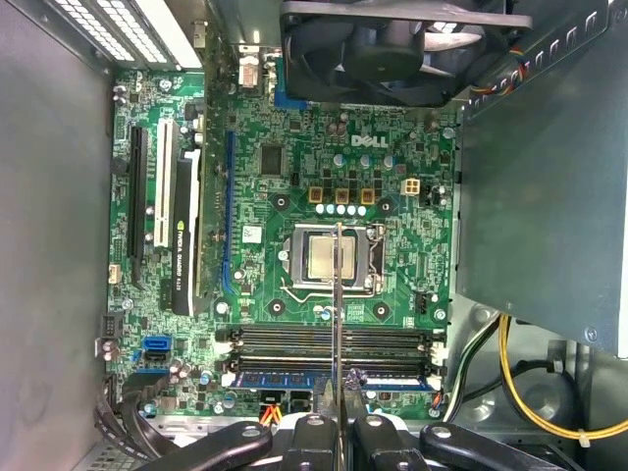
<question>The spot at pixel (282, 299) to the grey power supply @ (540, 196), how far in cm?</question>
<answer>~17.3 cm</answer>
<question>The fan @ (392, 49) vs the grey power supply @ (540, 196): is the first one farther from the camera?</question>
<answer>No</answer>
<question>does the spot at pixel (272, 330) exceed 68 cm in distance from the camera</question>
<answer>No</answer>
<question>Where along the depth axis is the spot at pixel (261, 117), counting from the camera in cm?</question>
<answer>~27.6 cm</answer>
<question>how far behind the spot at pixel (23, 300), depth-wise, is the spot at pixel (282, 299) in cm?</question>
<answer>~8.4 cm</answer>
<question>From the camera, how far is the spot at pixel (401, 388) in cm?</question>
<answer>~26.1 cm</answer>
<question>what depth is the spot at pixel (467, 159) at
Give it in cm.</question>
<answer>~28.1 cm</answer>
